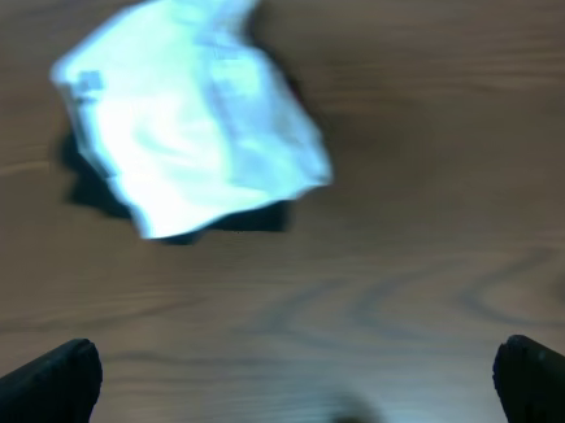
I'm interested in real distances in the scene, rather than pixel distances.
dist the point at column 31, row 357 to the point at column 52, row 222: 0.155 metres
depth reading for the point at column 8, row 88: 0.567 metres
the point at column 370, row 361 depth value: 0.423 metres
